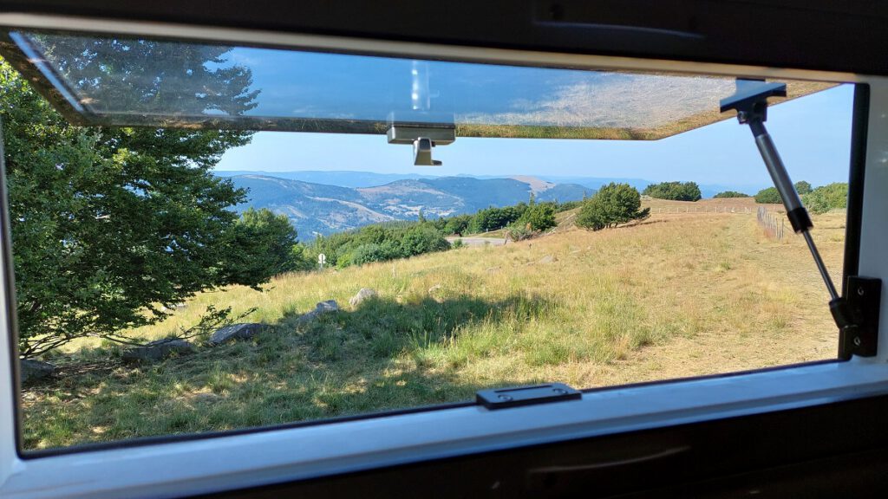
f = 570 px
1. farther from camera: the spot at 309,9 than the spot at 860,264?
Nope
2. depth check: the spot at 871,304 vs the spot at 477,20, which is farther
spot at 871,304
3. How far into the scene is the open window pane at 365,94, counting from the camera? [centimeters] Roughly is fine. Just the number.
49
4. distance camera the window latch at 525,395
[centimeters] Roughly is fine. Just the number.
49
5. If you measured straight from the open window pane at 365,94 to the spot at 860,264 with a ruler, what would you get? [centimeters] Roughly is fine. Just the number.
50
